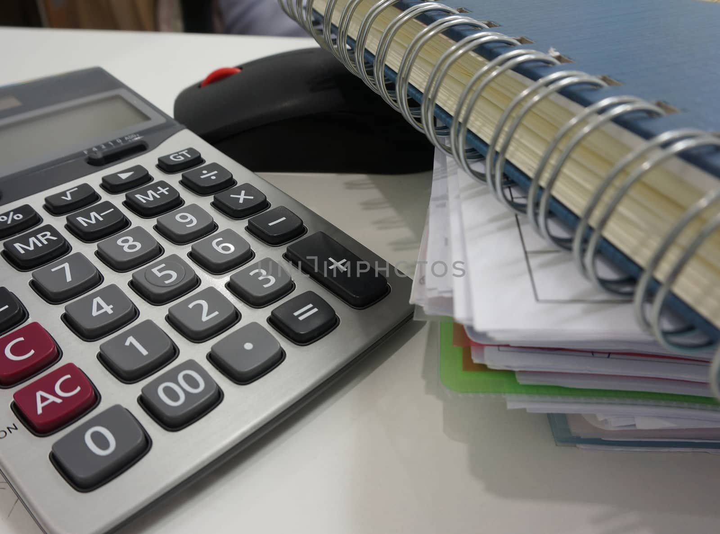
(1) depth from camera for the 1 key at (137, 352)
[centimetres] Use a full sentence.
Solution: In camera coordinates, the 1 key at (137, 352) has a depth of 16.1 cm.
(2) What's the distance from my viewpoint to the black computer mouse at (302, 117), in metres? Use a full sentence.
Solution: The camera sees the black computer mouse at (302, 117) at a depth of 0.232 m.
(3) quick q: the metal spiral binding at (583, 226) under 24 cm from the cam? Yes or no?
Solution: Yes
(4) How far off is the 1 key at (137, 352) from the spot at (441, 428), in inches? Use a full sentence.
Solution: The 1 key at (137, 352) lies at a distance from the spot at (441, 428) of about 2.5 in.
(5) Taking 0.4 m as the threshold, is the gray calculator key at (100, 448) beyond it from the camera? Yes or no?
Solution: No
